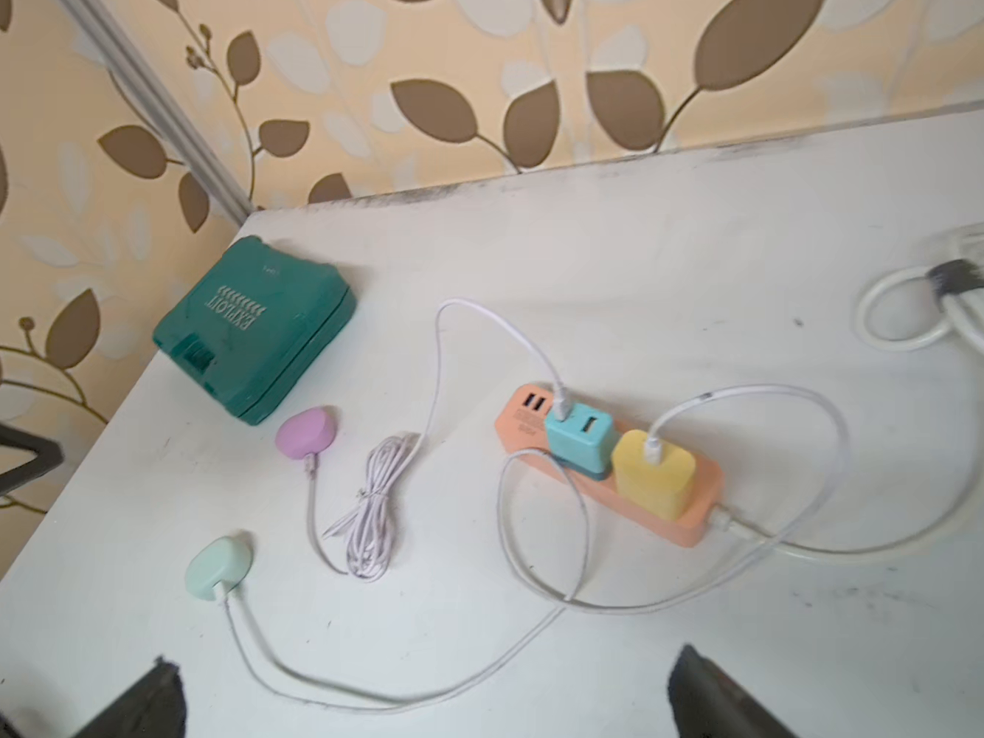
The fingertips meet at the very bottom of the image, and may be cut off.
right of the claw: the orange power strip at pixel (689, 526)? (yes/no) Yes.
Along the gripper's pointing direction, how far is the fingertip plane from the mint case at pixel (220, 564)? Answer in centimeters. To be level with the mint case at pixel (220, 564), the gripper must still advance 29.3 cm.
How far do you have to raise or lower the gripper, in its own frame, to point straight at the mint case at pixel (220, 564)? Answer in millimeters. The gripper's vertical error to the mint case at pixel (220, 564), expressed in its own frame, is 242 mm down.
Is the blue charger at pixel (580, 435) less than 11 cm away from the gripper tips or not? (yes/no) No.
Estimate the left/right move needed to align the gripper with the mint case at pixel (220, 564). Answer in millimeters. Taken left-right from the claw, the mint case at pixel (220, 564) is located 194 mm left.
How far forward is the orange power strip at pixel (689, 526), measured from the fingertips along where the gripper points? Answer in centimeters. The axial distance from the jaws to the orange power strip at pixel (689, 526) is 18.4 cm.
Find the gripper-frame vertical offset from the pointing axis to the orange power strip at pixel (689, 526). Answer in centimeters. The up/down move of the end effector in its own frame that lines it up with the orange power strip at pixel (689, 526) is 10.9 cm down.
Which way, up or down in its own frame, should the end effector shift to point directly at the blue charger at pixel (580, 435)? In gripper coordinates, pointing straight at the blue charger at pixel (580, 435) requires the gripper to move down.
